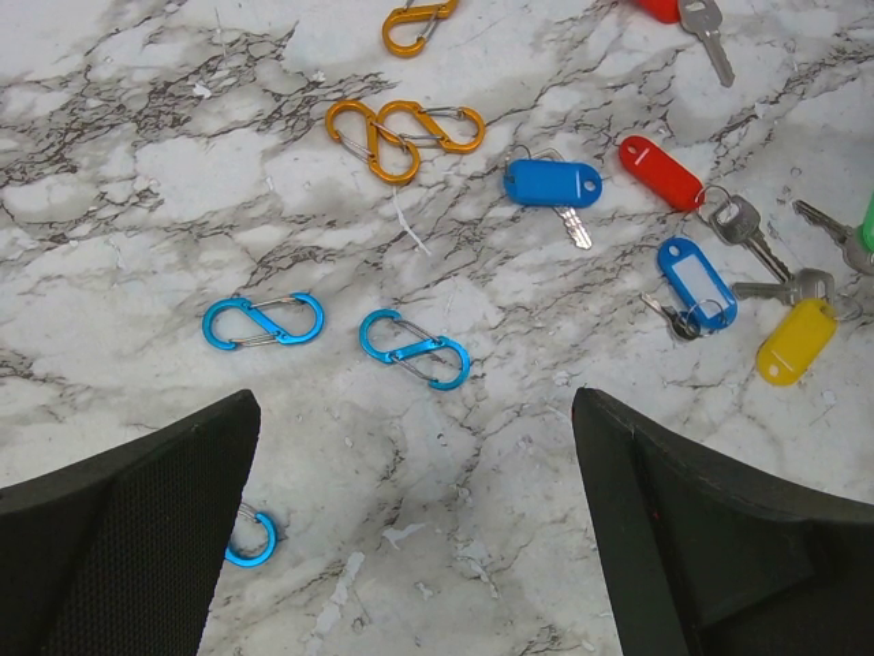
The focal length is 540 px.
Of the left or right border of the picture, which does the red tag at (645,160) sit nearer to?
Answer: right
If the red tag at (645,160) and the yellow tag at (809,327) were packed in a box in reverse order from how the photo shows them, which side would the yellow tag at (809,327) be on, left or right?
Answer: left
Suppose the image is cut down the middle and the two halves trade places. Would the blue-tagged key at (712,304) then sit in the left-hand half?
Answer: yes
Looking from the camera, where would a wedge on the yellow tag at (809,327) stop it from drifting sideways into the solid blue tag at (548,183), right or left?
Answer: left
If the image were wrongly displayed as its mirror image, which way would one look from the solid blue tag at (548,183) to find the blue-tagged key at (712,304), left or right?
Answer: left
